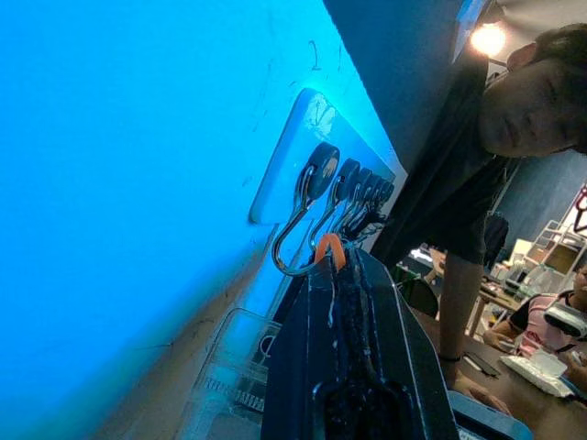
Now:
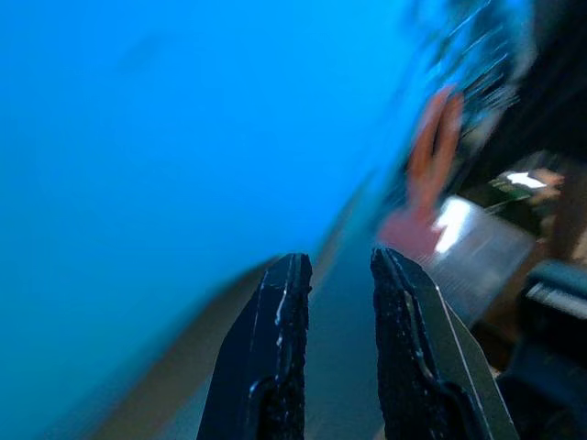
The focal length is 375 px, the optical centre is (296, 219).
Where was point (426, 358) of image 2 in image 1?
on the gripper
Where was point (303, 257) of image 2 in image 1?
on the gripper
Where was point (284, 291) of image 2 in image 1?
on the gripper
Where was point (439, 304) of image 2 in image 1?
on the gripper
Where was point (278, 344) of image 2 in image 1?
on the gripper
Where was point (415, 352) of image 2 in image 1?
on the gripper
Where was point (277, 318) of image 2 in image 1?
on the gripper
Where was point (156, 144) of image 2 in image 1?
out of view
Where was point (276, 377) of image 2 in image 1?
on the gripper
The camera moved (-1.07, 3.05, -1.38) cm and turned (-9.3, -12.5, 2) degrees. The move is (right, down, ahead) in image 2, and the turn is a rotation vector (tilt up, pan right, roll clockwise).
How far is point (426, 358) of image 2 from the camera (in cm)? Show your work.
Match in image 1: it moves with the camera, so can't triangulate
Estimated depth ≈ 6.7 cm
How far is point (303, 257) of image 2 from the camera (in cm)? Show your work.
Match in image 1: it moves with the camera, so can't triangulate
Estimated depth ≈ 9.8 cm
